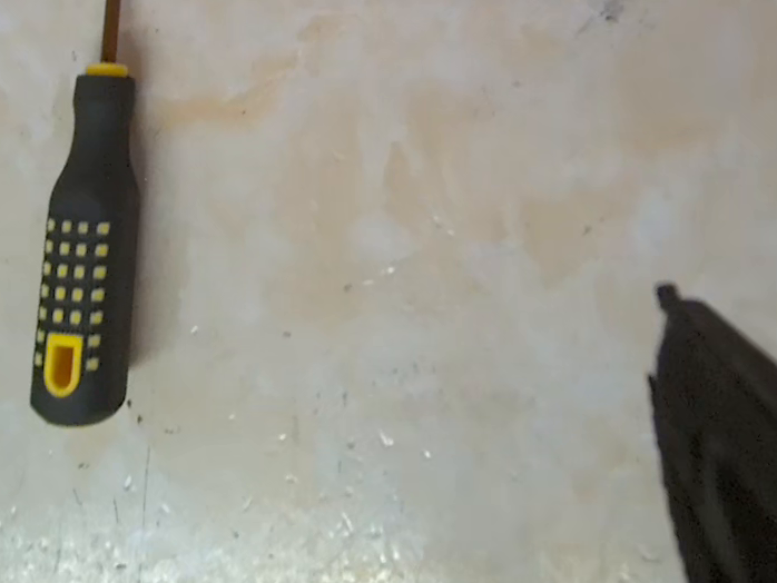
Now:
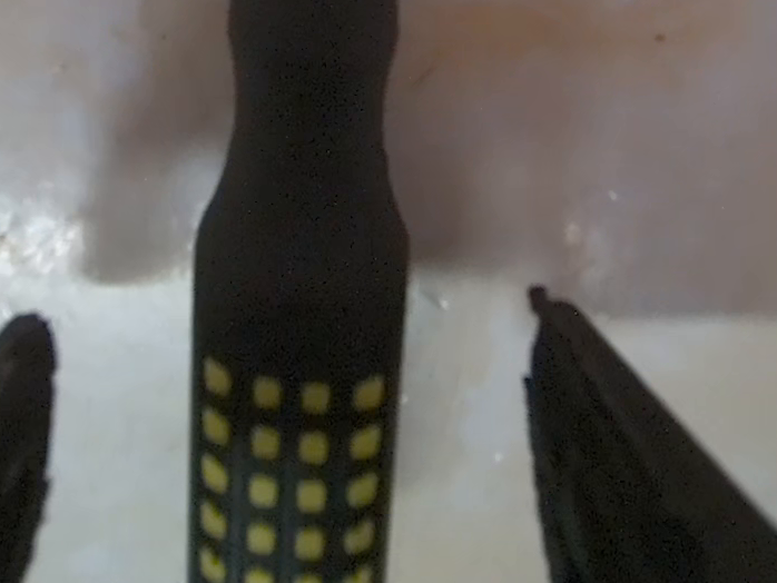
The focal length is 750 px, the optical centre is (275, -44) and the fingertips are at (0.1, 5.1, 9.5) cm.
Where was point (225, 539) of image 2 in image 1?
[47, 296]
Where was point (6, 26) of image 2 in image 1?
[2, 116]
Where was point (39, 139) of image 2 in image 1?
[9, 167]
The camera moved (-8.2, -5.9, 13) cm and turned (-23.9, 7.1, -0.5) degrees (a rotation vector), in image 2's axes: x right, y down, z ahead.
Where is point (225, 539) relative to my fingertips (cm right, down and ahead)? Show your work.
Same point in image 1: (47, 296)
Lens distortion: small
Without the rotation = (47, 296) rotated by (23.9, -7.1, 0.5) degrees = (-35, -33)
Parallax in y = -33 - 539 = -572 px
Pixels from centre = -33 - (-44) = 11 px
Depth = (focal length * move down - pixels from centre * move ahead) / parallax = (750 * (-5.9) - 11 * 13) / (-572) = (-4425 - 143) / (-572) = -4568 / (-572) = 8.0 cm
Right of the camera: about -0.5 cm
Down from the camera: about 5.8 cm
From the fingertips = (right, down, depth) - fingertips = (-0.5, 5.8, 8.0) - (0.1, 5.1, 9.5) = (-0.6, 0.7, -1.5) cm
Between the fingers? yes
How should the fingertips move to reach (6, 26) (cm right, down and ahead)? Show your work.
Same point in image 1: (2, 116)
Lens distortion: small, but non-square pixels can throw off triangulation
Depth: about 9.3 cm
Right of the camera = (x - centre x) * depth / focal length = (6 - 275) * 9.3 / 750 = -3.3 cm
Down from the camera = (y - centre y) * depth / focal length = (26 - (-44)) * 9.3 / 750 = 0.9 cm
From the fingertips = (right, down, depth) - fingertips = (-3.3, 0.9, 9.3) - (0.1, 5.1, 9.5) = (-3.4, -4.2, -0.2) cm
Between the fingers? no
